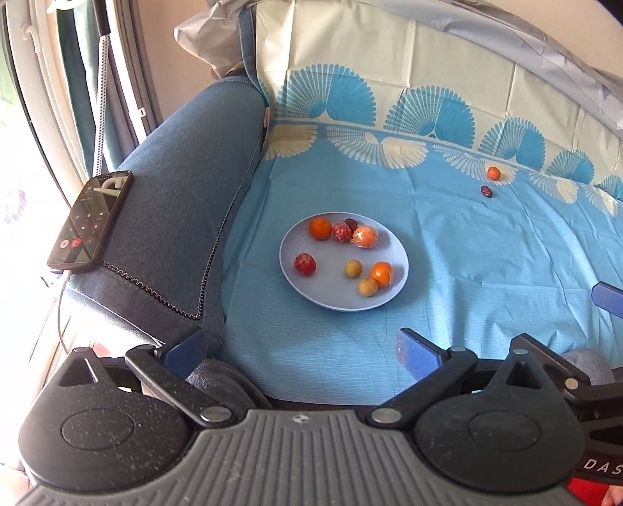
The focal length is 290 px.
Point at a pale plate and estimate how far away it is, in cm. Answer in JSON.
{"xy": [327, 289], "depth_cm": 41.8}
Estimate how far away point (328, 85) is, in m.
0.636
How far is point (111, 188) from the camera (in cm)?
30.5
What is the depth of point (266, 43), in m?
0.586
